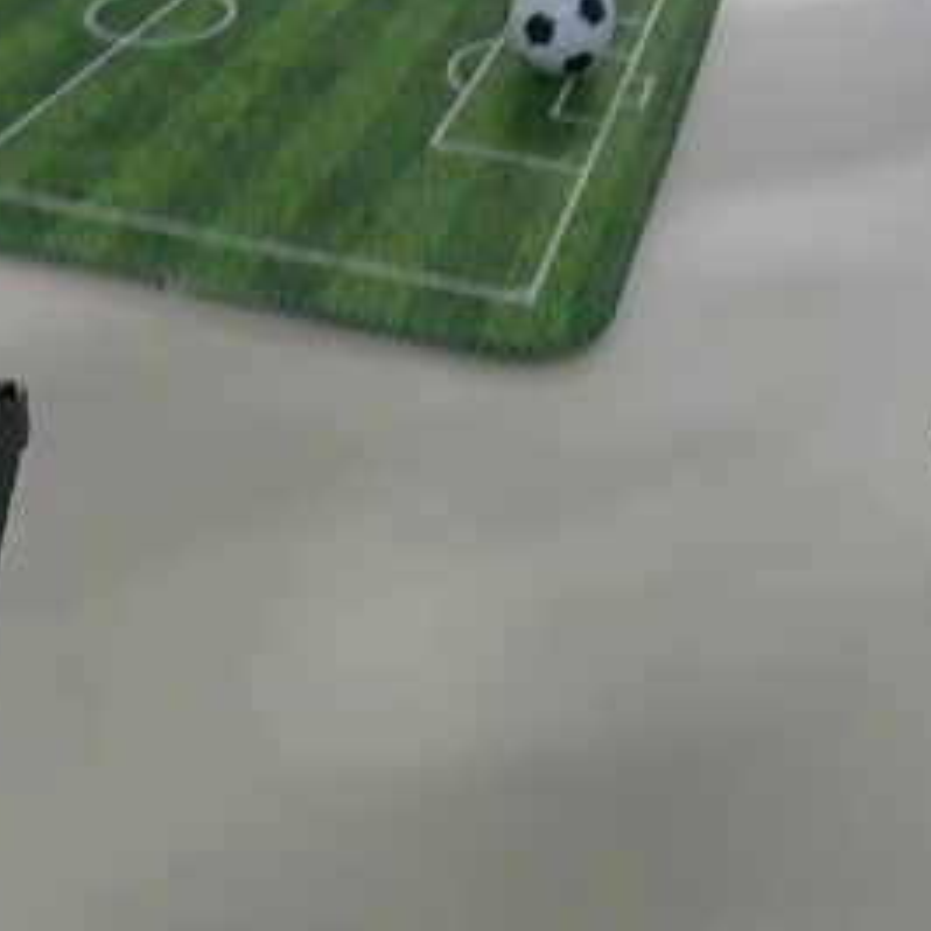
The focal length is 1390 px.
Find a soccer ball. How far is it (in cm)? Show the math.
Location: (558, 12)
Edges: (509, 22), (614, 22)
Size in pixels = 614 − 509 = 105 px
Real size ≈ 2.1 cm
Depth = focal length × real size / size in pixels = 1390 × 2.1 / 105 = 27.8 cm
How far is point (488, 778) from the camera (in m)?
0.144
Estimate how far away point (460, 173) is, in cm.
25.1
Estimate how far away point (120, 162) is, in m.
0.248
